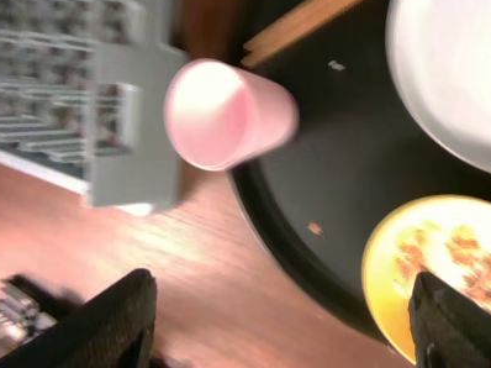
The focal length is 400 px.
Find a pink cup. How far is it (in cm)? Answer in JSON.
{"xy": [230, 115], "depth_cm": 33.8}
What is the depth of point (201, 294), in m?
0.42
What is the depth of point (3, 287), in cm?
61.5
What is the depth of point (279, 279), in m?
0.37
